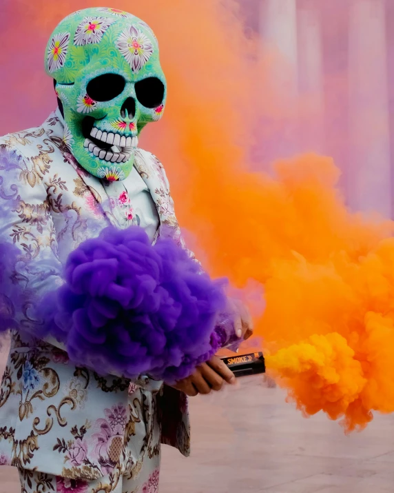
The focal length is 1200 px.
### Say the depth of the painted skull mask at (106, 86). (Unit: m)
2.51 metres

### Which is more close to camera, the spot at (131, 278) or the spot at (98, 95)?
the spot at (131, 278)

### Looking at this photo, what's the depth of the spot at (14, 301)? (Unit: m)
2.27 metres

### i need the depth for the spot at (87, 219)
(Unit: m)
2.40 metres

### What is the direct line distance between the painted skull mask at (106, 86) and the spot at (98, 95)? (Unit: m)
0.03 metres

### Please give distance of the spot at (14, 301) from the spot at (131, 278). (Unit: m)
0.25 metres

